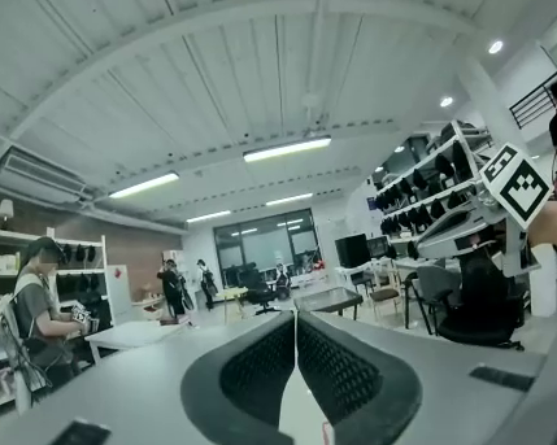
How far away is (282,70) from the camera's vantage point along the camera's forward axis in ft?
5.616

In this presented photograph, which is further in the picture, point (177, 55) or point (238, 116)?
point (238, 116)

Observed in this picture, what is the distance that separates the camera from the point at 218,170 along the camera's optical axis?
3549mm

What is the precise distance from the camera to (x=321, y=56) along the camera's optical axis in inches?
61.99

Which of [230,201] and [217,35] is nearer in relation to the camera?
[217,35]

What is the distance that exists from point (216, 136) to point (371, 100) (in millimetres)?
2334

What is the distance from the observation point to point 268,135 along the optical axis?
2889 millimetres

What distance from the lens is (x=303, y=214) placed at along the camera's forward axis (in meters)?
4.651

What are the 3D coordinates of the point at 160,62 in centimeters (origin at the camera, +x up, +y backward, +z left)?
(140.1, -130.9, 108.6)

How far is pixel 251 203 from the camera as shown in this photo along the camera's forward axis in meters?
4.666

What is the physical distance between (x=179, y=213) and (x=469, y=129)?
5.613m

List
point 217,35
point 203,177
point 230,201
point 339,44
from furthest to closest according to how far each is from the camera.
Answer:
point 230,201, point 203,177, point 339,44, point 217,35

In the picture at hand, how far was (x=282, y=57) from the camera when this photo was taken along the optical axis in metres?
1.547

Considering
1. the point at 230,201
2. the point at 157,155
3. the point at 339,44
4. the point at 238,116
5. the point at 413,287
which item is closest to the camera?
the point at 339,44

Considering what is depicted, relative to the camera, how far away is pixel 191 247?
476.7 cm

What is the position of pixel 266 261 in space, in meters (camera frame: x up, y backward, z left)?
(-0.912, -4.548, 0.276)

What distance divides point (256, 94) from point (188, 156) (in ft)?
5.227

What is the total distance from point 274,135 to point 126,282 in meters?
3.933

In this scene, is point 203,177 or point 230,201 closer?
point 203,177

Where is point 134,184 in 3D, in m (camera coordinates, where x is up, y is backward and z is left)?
(0.551, -2.641, 2.219)

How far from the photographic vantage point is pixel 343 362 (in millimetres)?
67

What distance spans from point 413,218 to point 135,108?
3.742 metres

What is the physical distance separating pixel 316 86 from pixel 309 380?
2.592 meters
